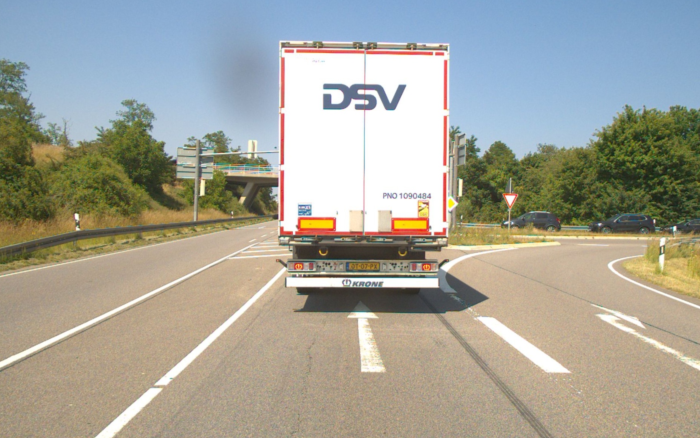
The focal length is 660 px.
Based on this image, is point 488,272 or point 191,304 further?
point 488,272

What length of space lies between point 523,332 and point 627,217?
4157cm

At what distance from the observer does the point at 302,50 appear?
9.73 m

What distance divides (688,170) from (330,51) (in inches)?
2045

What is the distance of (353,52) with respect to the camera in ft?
32.0

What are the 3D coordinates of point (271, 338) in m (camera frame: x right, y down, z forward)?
(-0.96, 1.39, 8.06)

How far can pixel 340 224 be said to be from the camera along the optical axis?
10194mm

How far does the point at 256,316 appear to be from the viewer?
379 inches

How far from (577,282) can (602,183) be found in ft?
145

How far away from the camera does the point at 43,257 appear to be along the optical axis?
1891 cm

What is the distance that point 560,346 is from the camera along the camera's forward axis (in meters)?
7.46

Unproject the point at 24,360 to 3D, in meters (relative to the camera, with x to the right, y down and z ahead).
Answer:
(-3.30, 1.37, 6.76)

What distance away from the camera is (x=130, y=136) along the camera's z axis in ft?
241

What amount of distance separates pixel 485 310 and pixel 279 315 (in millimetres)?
3235

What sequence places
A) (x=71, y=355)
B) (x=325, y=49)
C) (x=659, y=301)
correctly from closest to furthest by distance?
(x=71, y=355) < (x=325, y=49) < (x=659, y=301)

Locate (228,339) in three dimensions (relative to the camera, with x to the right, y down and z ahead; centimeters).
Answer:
(-146, 138, 793)

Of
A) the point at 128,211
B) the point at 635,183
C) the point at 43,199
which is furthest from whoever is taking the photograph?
the point at 635,183

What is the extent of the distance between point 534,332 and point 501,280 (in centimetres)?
652

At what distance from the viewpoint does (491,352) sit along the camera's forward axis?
7331mm

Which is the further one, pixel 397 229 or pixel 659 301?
pixel 659 301

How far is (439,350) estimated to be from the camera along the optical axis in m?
7.34

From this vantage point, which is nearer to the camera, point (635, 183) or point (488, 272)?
point (488, 272)

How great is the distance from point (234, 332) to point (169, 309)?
8.07ft
